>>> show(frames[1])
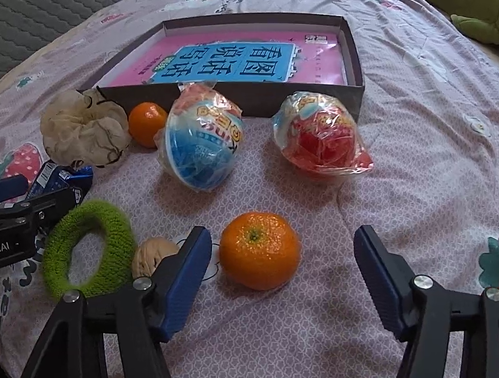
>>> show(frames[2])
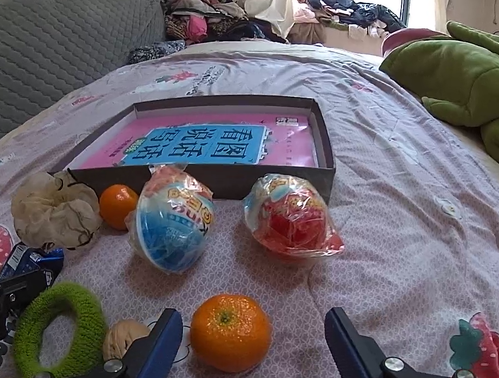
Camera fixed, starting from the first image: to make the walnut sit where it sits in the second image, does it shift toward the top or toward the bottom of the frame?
Toward the bottom.
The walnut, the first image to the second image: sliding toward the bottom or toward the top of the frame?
Toward the bottom.
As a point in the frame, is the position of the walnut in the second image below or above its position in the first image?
Below.
